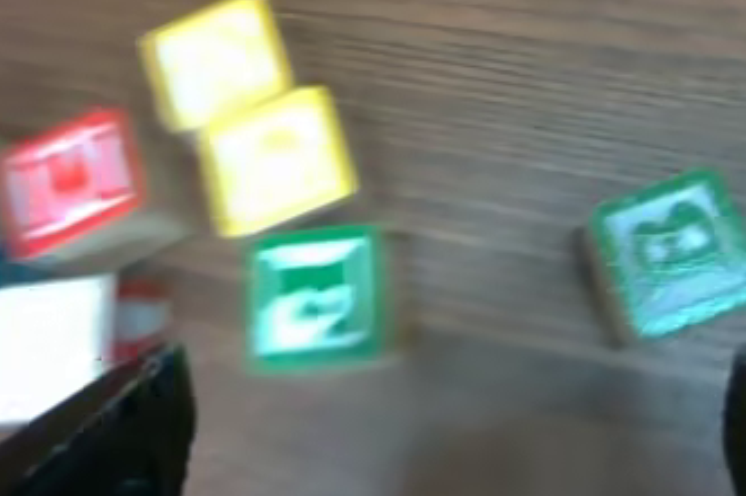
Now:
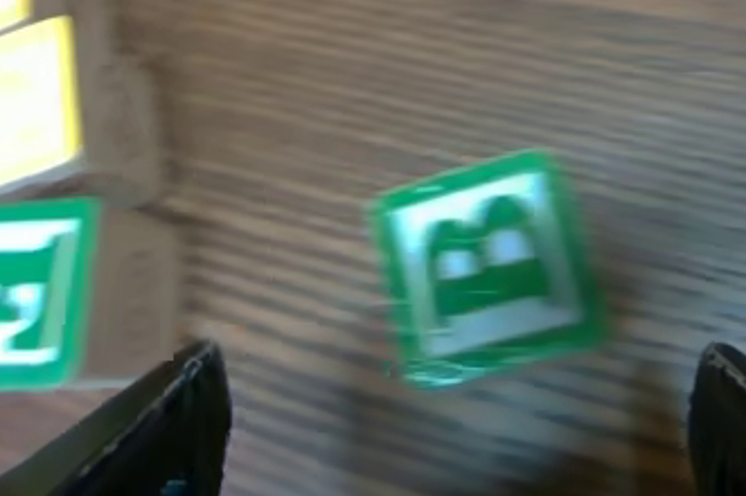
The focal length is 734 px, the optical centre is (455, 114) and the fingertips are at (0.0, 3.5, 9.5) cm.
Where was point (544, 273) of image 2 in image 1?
[719, 255]
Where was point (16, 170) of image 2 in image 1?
[301, 205]
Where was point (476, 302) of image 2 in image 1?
[672, 277]
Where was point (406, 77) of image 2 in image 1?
[558, 116]
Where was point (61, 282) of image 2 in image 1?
[366, 283]
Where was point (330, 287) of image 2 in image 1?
[522, 281]
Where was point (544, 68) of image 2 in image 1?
[664, 105]
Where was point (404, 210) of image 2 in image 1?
[612, 217]
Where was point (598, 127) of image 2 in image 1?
[711, 147]
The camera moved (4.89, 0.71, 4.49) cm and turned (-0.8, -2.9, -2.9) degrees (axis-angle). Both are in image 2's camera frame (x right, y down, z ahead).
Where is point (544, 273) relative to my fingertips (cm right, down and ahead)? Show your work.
Same point in image 1: (719, 255)
Lens distortion: small
Without the rotation = (719, 255) rotated by (0.8, 2.9, 2.9) degrees = (754, 261)
Disparity in x = 754 - 544 = 210 px
Pixels from centre = 754 - 455 = 299 px
Depth = (focal length * move right - pixels from centre * move ahead) / disparity = (734 * 4.89 - 299 * 4.49) / 210 = (3589.26 - 1342.51) / 210 = 2246.75 / 210 = 10.7 cm
Right of the camera = (x - centre x) * depth / focal length = (544 - 455) * 10.7 / 734 = 1.3 cm
Down from the camera = (y - centre y) * depth / focal length = (273 - 114) * 10.7 / 734 = 2.3 cm
From the fingertips = (right, down, depth) - fingertips = (1.3, 2.3, 10.7) - (0.0, 3.5, 9.5) = (1.3, -1.2, 1.2) cm
Would the fingertips close on that exact spot? no
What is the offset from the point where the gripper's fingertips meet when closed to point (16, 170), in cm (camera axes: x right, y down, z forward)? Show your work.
Same point in image 1: (301, 205)
Lens distortion: small
Without the rotation = (301, 205) rotated by (0.8, 2.9, 2.9) degrees = (336, 187)
Disparity in x = 336 - 16 = 320 px
Pixels from centre = 336 - 455 = -119 px
Depth = (focal length * move right - pixels from centre * move ahead) / disparity = (734 * 4.89 - (-119) * 4.49) / 320 = (3589.26 - (-534.31)) / 320 = 4123.57 / 320 = 12.9 cm
Right of the camera = (x - centre x) * depth / focal length = (16 - 455) * 12.9 / 734 = -7.7 cm
Down from the camera = (y - centre y) * depth / focal length = (170 - 114) * 12.9 / 734 = 1.0 cm
From the fingertips = (right, down, depth) - fingertips = (-7.7, 1.0, 12.9) - (0.0, 3.5, 9.5) = (-7.7, -2.5, 3.4) cm
Would the fingertips close on that exact spot? no
